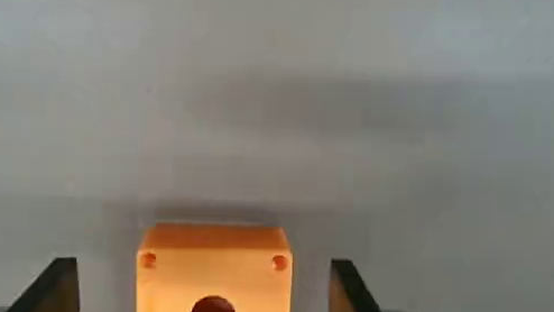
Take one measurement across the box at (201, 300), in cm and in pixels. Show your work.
Actual size ~ 7.5 cm
Opposite edges: (137, 300), (290, 302)
Size in pixels = sqrt((290 - 137)**2 + (302 - 300)**2) = 153 px
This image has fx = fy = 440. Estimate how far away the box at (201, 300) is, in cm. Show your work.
Distance = focal length * actual size / size in pixels = 440 * 7.5 / 153 = 21.6 cm
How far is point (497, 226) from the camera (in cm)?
24.7
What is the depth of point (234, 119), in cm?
23.3
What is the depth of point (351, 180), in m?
0.240
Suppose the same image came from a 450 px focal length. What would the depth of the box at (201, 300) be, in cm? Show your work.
Distance = focal length * actual size / size in pixels = 450 * 7.5 / 153 = 22.1 cm
